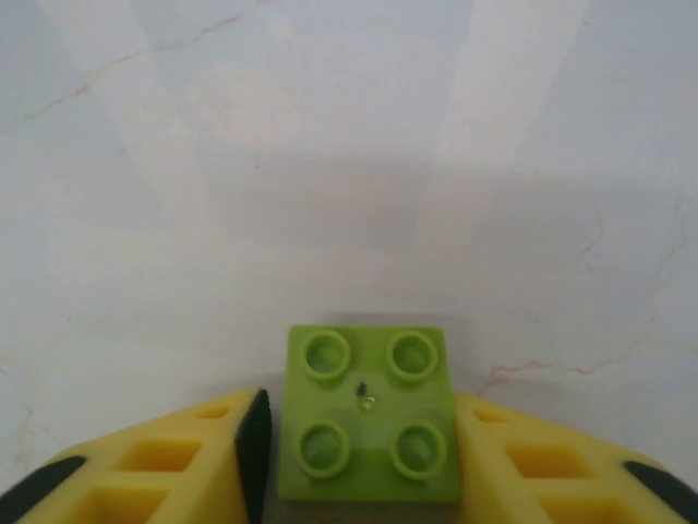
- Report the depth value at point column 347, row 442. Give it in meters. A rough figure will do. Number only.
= 0.07
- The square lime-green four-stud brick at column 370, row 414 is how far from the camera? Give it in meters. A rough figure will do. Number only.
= 0.08
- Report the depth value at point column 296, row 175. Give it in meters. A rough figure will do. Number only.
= 0.13
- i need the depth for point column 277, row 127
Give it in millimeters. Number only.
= 139
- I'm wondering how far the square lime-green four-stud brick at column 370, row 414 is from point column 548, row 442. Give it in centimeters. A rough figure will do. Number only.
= 3
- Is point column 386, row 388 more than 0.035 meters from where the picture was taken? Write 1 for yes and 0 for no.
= 1
